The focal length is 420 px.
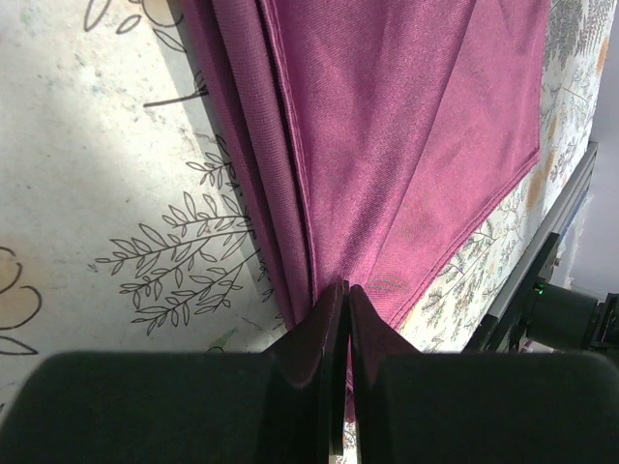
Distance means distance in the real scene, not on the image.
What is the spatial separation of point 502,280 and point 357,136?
10.68 inches

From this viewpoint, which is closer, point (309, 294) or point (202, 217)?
point (202, 217)

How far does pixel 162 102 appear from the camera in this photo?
89mm

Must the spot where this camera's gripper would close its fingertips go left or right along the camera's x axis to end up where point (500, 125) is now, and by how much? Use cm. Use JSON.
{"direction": "right", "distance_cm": 9.8}

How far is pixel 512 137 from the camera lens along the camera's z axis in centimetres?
25.0

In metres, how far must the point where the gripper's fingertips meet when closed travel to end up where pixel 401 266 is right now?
0.05

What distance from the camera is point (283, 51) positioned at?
10.5 centimetres

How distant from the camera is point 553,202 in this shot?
0.43 metres

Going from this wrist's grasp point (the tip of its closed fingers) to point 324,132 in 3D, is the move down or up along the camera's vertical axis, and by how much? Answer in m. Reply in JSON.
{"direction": "up", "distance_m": 0.050}

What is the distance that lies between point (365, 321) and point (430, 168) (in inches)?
4.22

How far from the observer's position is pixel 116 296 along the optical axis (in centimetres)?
9.3

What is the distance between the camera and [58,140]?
7.7 centimetres

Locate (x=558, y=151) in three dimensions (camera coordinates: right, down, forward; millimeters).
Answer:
(244, -80, 385)

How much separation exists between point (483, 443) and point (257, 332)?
0.11 meters

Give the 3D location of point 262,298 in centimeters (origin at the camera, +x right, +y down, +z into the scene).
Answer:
(-1.4, 2.0, 12.7)

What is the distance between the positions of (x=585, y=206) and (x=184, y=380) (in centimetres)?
70.6

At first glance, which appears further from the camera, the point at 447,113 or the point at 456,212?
the point at 456,212

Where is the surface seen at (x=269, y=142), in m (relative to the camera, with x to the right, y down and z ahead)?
(-0.010, -0.022, 0.105)

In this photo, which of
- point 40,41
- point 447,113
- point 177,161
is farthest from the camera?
point 447,113

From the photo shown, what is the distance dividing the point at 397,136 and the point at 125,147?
0.10 meters

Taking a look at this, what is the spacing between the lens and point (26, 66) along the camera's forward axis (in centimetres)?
7.2

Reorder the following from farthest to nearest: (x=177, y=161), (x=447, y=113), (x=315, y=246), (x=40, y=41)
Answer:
(x=447, y=113) → (x=315, y=246) → (x=177, y=161) → (x=40, y=41)

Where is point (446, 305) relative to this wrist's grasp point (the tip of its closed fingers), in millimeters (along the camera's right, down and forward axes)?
(73, 26, 105)

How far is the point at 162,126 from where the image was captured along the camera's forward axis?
0.297 ft

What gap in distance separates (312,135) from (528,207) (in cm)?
29.8

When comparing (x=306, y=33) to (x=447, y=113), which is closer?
(x=306, y=33)

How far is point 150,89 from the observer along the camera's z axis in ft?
0.28
